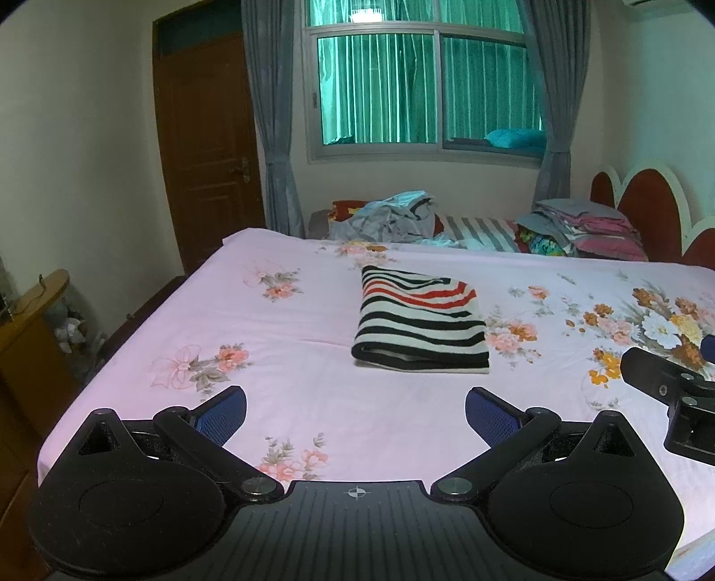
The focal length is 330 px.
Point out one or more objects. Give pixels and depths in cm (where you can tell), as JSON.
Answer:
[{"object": "pink floral bed sheet", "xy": [291, 358], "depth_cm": 57.0}, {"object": "red headboard", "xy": [644, 215]}, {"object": "wooden door", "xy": [206, 152], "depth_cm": 182.9}, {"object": "side cabinet", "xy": [31, 331]}, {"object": "striped garment", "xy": [420, 320], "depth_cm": 58.0}]

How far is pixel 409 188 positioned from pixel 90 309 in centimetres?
219.7

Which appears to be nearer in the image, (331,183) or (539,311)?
(539,311)

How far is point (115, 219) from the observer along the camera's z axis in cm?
170.1

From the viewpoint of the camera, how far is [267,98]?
5.262ft

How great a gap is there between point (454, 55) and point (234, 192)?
172.6cm

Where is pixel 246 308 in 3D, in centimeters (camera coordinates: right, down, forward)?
(-24.3, 0.4, 68.8)

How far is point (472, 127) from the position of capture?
1.895m

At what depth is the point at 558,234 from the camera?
135.1cm

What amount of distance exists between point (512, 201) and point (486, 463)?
2.316 m

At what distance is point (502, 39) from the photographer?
57.84 inches

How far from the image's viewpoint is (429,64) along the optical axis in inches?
66.02

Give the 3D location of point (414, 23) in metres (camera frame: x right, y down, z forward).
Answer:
(0.338, -1.759, 1.479)

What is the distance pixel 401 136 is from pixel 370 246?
1391 millimetres

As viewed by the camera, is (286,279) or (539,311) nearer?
(539,311)

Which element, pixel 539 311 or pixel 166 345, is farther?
pixel 539 311

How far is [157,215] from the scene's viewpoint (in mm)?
2076

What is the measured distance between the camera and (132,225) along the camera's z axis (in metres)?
1.856
